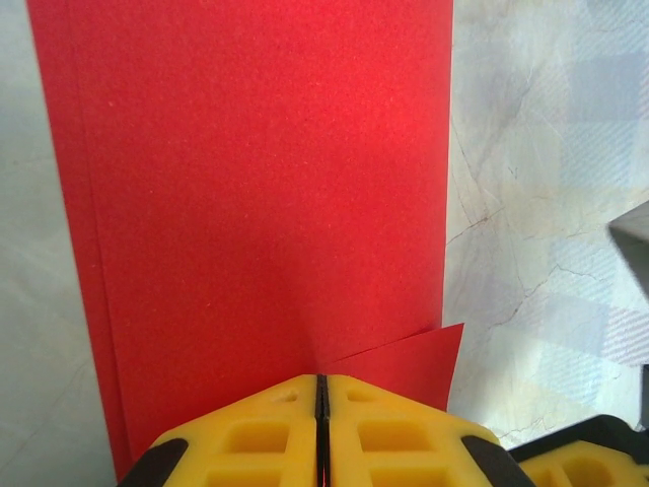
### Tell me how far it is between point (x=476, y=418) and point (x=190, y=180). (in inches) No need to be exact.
6 inches

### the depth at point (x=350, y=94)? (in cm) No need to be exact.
9 centimeters

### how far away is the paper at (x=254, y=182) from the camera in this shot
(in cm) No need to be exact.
8 centimeters

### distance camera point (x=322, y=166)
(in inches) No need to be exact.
3 inches

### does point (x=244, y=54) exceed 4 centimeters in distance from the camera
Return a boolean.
true

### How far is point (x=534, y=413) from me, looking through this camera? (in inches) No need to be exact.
8 inches

